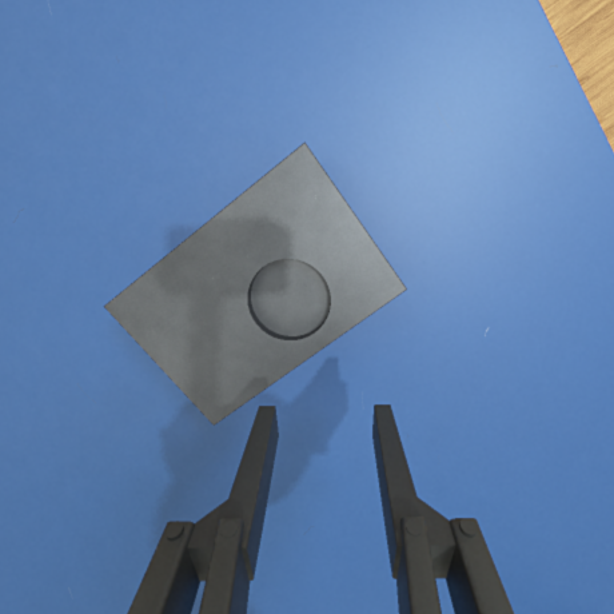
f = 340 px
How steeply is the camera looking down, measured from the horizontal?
77°
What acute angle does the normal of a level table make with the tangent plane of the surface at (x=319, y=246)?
90°
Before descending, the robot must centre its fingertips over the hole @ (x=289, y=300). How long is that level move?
5 centimetres
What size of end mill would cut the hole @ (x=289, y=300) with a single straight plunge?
4 centimetres
